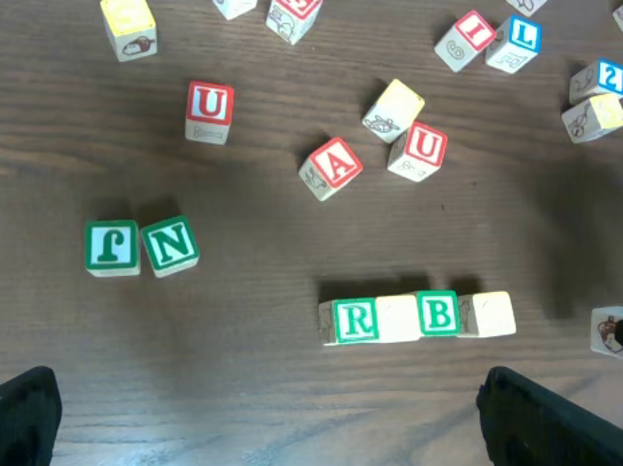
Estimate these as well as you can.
If the next step is backing off from the yellow block at (608, 111), which way, right or left in the camera image, should the gripper head?
Left
If a vertical line is drawn on the image halfway between the green cube at (111, 249) and the yellow block at (608, 111), is the green cube at (111, 249) to its left or right?
Left
Would a person facing the camera need to reach to their left to get the green cube at (111, 249)?
No
If you spun the picture half a turn, which of the yellow block at (608, 111) or the green cube at (111, 249) would sit lower in the frame?
The yellow block
